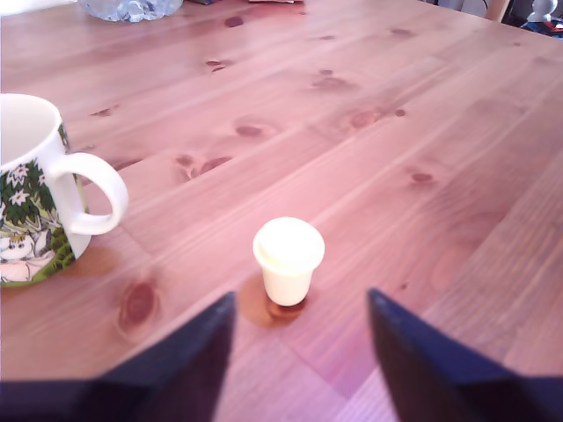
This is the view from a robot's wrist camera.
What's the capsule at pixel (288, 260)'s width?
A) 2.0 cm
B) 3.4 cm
B
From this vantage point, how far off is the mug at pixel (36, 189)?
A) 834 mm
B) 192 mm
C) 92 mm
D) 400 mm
B
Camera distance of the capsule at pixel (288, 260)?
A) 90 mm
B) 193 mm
B
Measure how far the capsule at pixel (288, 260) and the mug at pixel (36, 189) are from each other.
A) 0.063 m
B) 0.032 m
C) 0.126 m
C
